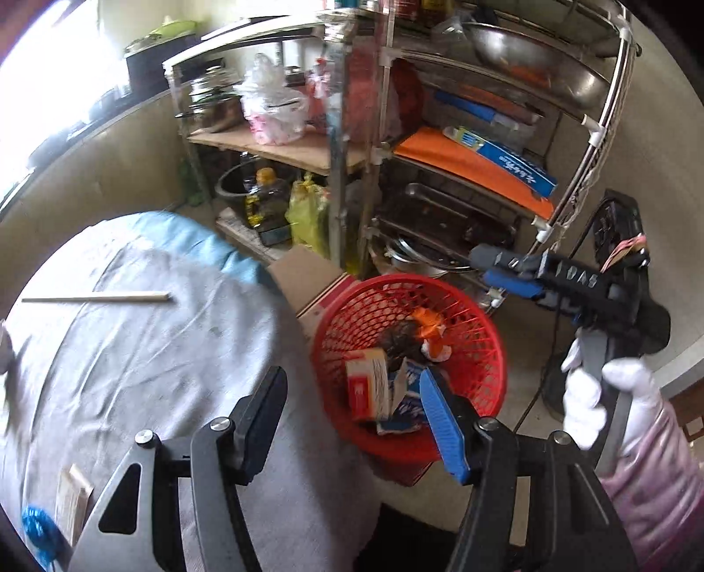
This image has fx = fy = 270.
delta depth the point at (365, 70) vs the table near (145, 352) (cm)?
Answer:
17
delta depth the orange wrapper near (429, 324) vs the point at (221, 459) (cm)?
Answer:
34
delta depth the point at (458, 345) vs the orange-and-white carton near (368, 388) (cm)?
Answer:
6
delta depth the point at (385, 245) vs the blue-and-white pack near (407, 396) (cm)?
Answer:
35
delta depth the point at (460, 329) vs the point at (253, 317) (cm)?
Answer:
12
